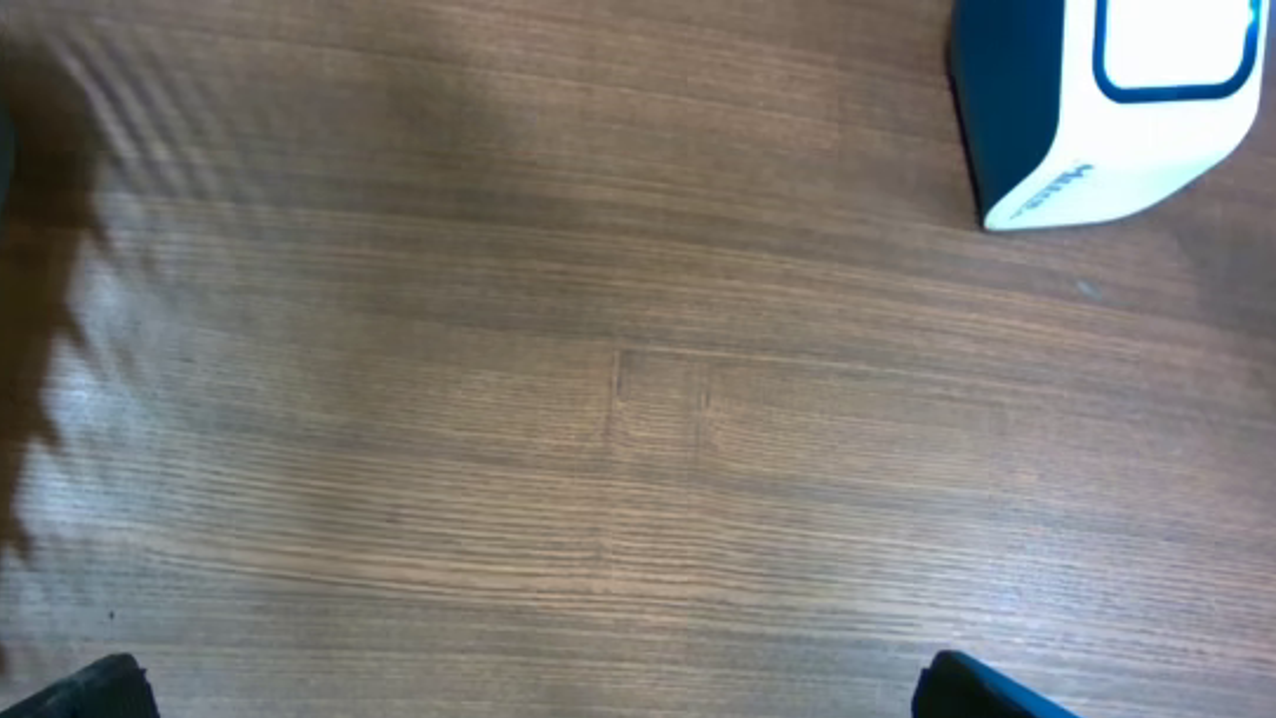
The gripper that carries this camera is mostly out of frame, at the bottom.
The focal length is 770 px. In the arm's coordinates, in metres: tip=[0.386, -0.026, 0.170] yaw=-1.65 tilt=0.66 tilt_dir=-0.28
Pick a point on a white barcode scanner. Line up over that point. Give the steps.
White barcode scanner: pixel (1105, 83)
Going straight down, the gripper lands at: (459, 612)
Offset right in the image ≈ 0.224 m
Offset up in the image ≈ 0.190 m
Image right, in the arm's axes = (cos(yaw), sin(yaw)) = (cos(-1.65), sin(-1.65)) = (-0.079, -0.997)
Image up, in the arm's axes = (-sin(yaw), cos(yaw)) = (0.997, -0.079)
Move = offset right × image right + offset up × image up = 0.224 × (-0.079, -0.997) + 0.190 × (0.997, -0.079) = (0.172, -0.238) m
Goal = tip + move = (0.386, -0.026) + (0.172, -0.238) = (0.558, -0.264) m
Length of the move = √(0.172² + (-0.238)²) = 0.294 m
Already lined up (within 0.02 m)? 0.294 ≥ 0.02, so no
